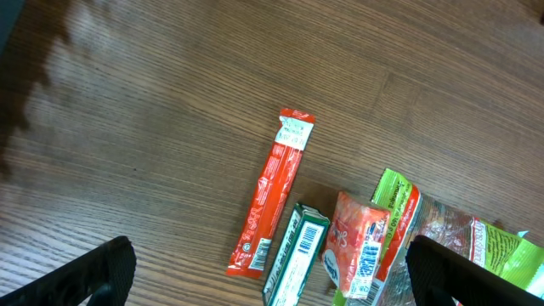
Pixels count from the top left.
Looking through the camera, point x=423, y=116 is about 26.8 centimetres away.
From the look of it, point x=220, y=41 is 22.6 centimetres from the camera.
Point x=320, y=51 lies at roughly 24.2 centimetres from the camera.
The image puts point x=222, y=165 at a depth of 23.7 centimetres.
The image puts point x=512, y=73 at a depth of 28.2 centimetres.
